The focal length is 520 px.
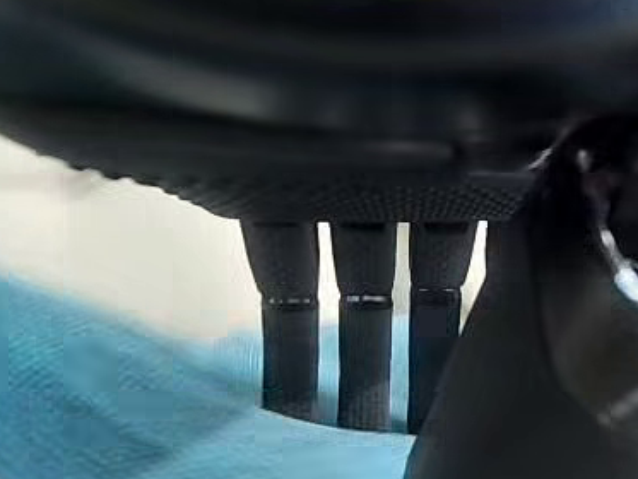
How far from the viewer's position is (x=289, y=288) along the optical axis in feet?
0.48

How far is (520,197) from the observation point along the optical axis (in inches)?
2.71

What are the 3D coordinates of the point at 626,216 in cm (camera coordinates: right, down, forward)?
(3.9, -0.3, 6.0)

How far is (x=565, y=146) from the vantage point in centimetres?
6.1

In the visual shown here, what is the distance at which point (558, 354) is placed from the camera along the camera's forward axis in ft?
0.19

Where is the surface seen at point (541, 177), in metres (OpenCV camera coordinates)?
(0.029, -0.008, 0.065)

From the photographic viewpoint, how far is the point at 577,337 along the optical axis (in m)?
0.06

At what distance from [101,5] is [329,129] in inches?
0.93

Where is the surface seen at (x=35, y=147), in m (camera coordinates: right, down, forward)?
(-0.034, -0.011, 0.072)

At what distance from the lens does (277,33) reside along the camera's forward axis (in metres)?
0.05

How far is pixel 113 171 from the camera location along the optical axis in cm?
7.5

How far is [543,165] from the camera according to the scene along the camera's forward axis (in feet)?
0.20

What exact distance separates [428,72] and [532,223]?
0.02 m

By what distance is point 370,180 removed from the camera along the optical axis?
0.229ft

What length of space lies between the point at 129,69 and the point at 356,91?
0.076 feet

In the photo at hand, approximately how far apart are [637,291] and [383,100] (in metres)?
0.04
